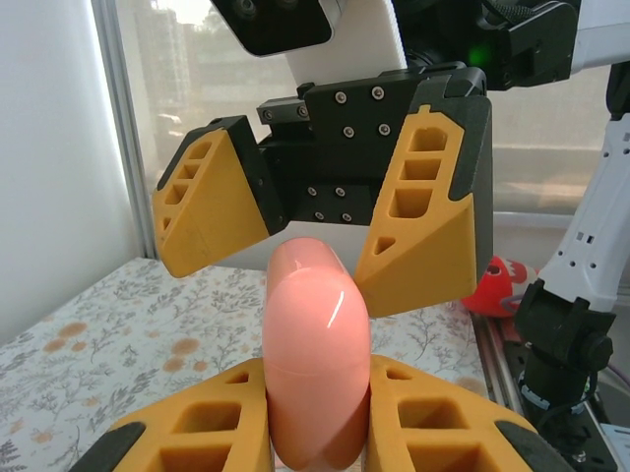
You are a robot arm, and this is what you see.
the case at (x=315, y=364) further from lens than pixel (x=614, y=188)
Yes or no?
no

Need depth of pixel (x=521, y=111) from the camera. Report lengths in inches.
Somewhere near 27.3 inches.

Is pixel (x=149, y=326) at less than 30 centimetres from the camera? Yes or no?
no

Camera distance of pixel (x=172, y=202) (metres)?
Pixel (x=172, y=202) sits about 0.158 metres away.

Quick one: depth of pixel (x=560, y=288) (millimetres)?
Depth: 403 millimetres.

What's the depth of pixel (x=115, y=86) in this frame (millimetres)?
Its depth is about 773 millimetres.

